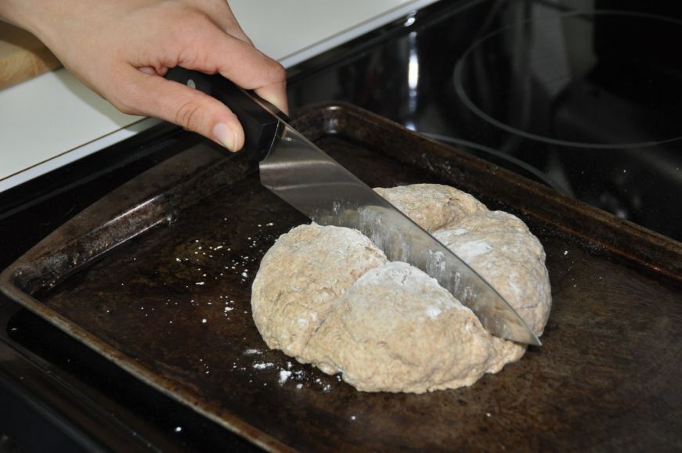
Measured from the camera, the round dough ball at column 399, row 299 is 0.717 metres away.
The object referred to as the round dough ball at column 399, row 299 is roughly 0.181 metres long.
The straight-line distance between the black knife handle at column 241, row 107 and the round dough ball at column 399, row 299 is 0.171 metres.
